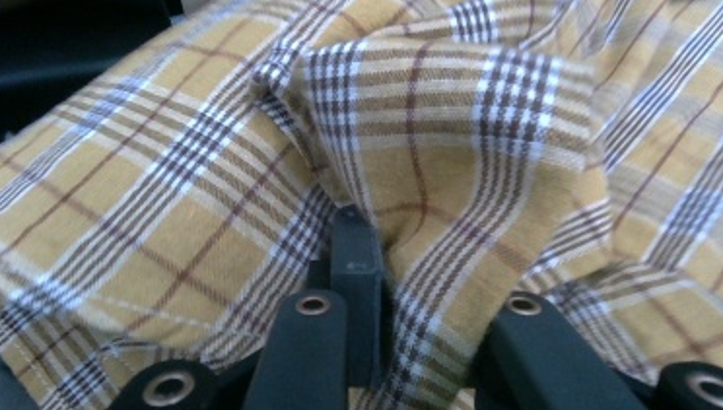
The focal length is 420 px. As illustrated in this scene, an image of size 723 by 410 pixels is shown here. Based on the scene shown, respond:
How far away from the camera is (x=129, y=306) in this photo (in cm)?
9.6

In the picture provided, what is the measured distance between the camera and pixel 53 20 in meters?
0.221

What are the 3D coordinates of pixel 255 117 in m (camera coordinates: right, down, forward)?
(-0.029, -0.024, 0.116)

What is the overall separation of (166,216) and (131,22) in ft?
0.579

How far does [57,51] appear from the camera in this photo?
0.699 ft

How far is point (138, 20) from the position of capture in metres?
0.227

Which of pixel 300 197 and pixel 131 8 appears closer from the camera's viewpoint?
pixel 300 197

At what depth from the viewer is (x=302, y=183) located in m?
0.119

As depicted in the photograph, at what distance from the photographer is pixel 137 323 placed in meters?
0.096

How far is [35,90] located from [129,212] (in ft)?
0.536

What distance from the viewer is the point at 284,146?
0.116m

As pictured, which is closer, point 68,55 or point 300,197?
point 300,197

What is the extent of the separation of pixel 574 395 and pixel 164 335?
0.282 feet

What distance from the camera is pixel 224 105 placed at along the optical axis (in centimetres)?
11.6

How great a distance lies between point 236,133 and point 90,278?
0.050 metres

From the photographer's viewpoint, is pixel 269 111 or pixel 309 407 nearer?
pixel 309 407

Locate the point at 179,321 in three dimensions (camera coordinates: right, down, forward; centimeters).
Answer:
(-4.4, 2.8, 10.0)

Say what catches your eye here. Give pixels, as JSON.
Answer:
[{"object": "cloth", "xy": [428, 175]}]
